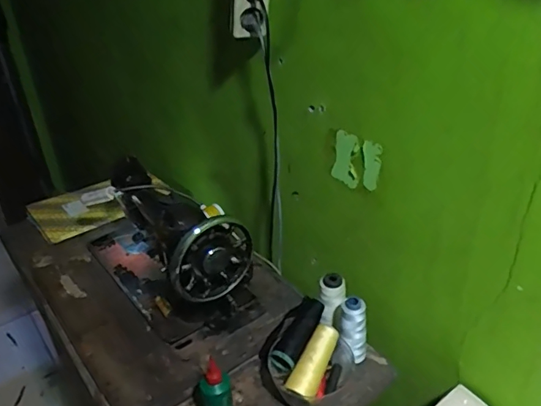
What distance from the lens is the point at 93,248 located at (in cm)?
100.3

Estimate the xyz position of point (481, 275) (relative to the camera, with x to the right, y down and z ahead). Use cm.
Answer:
(27.1, 9.3, 62.6)

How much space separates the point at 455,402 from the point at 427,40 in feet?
1.604

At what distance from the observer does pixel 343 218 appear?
0.827 meters

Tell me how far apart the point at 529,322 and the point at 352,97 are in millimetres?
369

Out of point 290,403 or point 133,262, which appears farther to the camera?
point 133,262

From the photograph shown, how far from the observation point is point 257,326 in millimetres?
819

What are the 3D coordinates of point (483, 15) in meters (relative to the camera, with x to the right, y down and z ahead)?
(0.216, -0.190, 0.496)

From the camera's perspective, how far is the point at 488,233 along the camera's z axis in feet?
1.951

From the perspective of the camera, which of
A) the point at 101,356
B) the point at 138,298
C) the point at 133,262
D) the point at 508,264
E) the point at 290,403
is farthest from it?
the point at 133,262

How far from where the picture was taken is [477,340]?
2.156 feet

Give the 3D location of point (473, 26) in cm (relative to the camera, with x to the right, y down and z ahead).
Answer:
(21.1, -18.3, 50.9)

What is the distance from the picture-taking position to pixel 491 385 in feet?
2.138

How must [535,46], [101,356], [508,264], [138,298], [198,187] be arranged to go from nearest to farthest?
[535,46] < [508,264] < [101,356] < [138,298] < [198,187]

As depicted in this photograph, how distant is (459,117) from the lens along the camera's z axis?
56.6 cm

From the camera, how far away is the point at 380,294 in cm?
80.8

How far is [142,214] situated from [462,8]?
661 mm

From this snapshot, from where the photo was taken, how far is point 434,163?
0.619 m

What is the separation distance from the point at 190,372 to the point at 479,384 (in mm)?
413

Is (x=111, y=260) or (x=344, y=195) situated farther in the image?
(x=111, y=260)

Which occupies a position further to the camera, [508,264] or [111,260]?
[111,260]

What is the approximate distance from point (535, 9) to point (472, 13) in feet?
0.219

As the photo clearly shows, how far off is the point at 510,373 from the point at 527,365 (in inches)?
1.23
